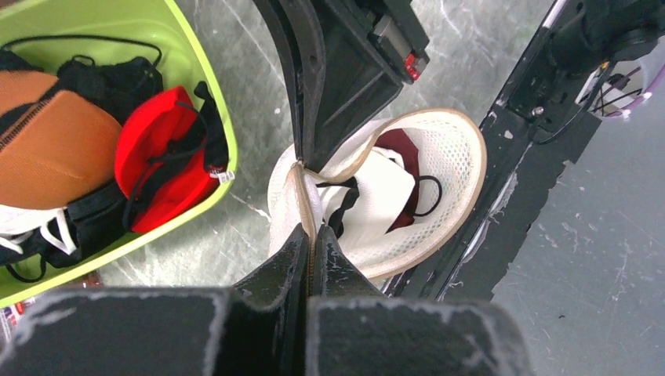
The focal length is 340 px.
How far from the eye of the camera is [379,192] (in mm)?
327

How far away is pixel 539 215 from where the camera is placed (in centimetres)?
40.8

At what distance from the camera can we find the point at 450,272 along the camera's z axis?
403mm

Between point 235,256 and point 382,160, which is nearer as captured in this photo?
point 382,160

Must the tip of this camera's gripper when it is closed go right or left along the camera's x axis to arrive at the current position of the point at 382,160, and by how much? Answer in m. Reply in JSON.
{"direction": "right", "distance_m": 0.054}

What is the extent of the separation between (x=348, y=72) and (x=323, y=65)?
0.032 meters

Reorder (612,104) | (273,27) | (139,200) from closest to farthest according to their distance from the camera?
(273,27), (139,200), (612,104)

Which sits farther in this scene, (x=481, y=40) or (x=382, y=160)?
(x=481, y=40)

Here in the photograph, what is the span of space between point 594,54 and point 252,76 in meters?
0.383

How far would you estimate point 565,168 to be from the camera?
16.20 inches

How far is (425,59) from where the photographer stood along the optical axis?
0.194m

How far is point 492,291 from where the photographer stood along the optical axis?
0.402 m

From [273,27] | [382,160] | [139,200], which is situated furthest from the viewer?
[139,200]

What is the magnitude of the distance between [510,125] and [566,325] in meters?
0.250

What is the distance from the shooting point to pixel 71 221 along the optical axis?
34.5 centimetres

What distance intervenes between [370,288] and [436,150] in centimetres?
24.5

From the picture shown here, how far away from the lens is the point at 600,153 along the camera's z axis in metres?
0.413

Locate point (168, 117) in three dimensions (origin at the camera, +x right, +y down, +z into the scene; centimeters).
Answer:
(-17.8, -7.9, 36.6)

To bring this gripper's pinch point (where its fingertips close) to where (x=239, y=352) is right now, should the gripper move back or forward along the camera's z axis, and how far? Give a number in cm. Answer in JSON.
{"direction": "back", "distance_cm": 11.1}

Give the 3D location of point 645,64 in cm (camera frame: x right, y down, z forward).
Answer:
(39.1, -15.7, 41.9)

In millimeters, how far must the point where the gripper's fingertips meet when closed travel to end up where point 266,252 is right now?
276

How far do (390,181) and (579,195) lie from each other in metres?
0.264

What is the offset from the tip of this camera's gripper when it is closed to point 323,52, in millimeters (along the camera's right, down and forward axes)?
(2, -83, 11)

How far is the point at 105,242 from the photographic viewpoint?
1.176ft

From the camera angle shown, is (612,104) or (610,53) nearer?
(610,53)

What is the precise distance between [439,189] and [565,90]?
246 mm

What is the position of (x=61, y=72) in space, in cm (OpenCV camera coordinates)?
(-30.6, -13.3, 37.9)
